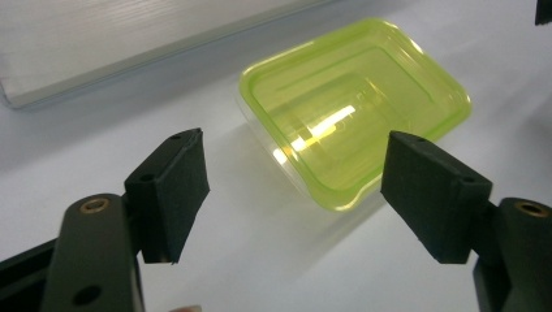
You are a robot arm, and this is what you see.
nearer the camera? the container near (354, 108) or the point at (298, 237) The point at (298, 237) is nearer the lens.
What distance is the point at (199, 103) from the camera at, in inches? That's 9.0 inches.
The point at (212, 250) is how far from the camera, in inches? The camera is 7.1 inches from the point at (212, 250).
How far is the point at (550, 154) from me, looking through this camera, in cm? Its depth is about 26.4 centimeters.
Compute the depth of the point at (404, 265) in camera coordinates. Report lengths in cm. Depth: 19.6 centimeters.
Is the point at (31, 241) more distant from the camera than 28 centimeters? Nope.
